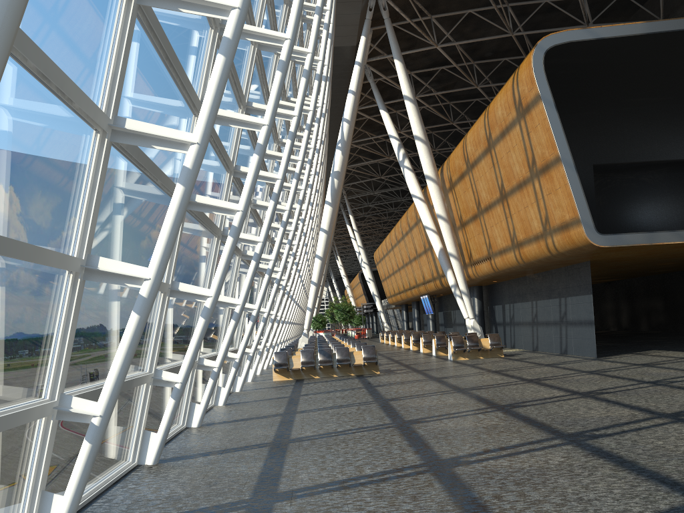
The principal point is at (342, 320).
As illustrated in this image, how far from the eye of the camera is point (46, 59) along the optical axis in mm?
3514

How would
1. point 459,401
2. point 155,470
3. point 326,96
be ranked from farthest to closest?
point 326,96
point 459,401
point 155,470

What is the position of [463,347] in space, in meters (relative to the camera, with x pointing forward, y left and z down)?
(21.40, -4.41, 0.97)

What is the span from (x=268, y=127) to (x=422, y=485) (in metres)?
4.66

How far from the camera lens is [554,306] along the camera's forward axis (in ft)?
69.6

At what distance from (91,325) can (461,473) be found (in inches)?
148

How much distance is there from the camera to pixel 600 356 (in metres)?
18.9

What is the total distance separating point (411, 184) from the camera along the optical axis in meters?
28.2

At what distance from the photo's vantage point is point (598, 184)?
22.9m

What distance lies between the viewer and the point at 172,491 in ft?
19.5

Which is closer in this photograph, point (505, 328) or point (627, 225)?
point (627, 225)

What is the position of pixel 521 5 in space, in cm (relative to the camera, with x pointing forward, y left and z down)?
(3107, -946, -1664)

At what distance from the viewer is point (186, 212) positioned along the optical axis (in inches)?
305

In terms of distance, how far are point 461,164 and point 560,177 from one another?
294 inches

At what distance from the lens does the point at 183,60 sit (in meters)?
6.40

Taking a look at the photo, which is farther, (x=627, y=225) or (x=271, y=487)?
(x=627, y=225)

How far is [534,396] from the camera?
35.8 feet

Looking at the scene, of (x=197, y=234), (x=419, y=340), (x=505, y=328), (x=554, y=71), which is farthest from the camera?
(x=419, y=340)

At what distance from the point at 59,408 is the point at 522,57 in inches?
1534

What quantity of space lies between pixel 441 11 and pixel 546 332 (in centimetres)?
1855

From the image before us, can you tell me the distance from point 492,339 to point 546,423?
13.6 m

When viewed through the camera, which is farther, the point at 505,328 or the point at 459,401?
the point at 505,328

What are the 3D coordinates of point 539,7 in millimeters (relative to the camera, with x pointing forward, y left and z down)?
(30195, -10121, -16036)
